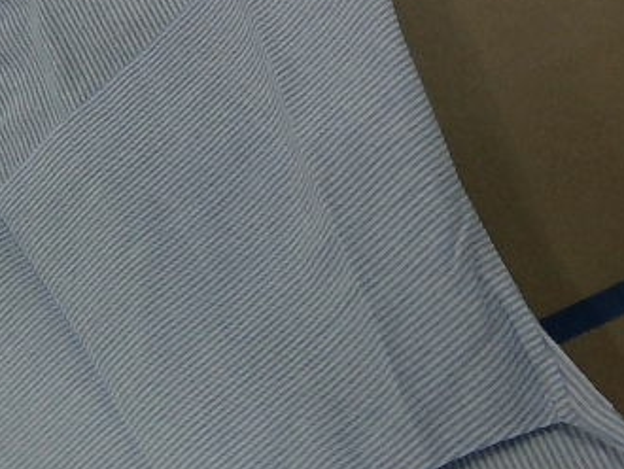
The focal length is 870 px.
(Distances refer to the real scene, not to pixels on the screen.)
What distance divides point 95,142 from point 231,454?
0.137 meters

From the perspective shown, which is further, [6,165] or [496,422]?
[6,165]

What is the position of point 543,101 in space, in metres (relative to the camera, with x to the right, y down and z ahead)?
(0.080, -0.047, 0.315)

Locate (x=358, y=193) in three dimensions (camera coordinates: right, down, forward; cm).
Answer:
(1.6, -1.5, 31.4)

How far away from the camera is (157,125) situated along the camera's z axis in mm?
348

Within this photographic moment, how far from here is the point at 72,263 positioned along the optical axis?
353mm

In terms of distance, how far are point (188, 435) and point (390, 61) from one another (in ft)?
0.516

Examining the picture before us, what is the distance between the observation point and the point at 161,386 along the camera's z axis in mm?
334

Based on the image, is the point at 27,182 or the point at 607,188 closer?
the point at 607,188

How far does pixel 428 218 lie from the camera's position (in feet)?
1.002

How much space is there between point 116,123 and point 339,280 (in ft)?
0.379

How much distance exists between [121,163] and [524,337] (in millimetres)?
168

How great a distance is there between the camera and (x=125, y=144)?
1.150 ft

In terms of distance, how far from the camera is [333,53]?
0.324 meters

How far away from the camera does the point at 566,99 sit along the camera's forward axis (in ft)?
1.027

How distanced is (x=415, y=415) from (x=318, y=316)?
0.159 ft

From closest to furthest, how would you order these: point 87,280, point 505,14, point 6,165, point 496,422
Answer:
1. point 496,422
2. point 505,14
3. point 87,280
4. point 6,165

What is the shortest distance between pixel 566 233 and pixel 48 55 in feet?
0.725

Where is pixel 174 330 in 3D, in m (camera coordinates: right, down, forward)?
(-0.053, 0.037, 0.336)

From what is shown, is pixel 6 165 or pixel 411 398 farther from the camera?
pixel 6 165

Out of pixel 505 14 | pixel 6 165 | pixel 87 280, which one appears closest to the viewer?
pixel 505 14

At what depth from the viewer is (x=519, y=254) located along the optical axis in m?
0.312

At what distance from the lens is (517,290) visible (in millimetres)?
302
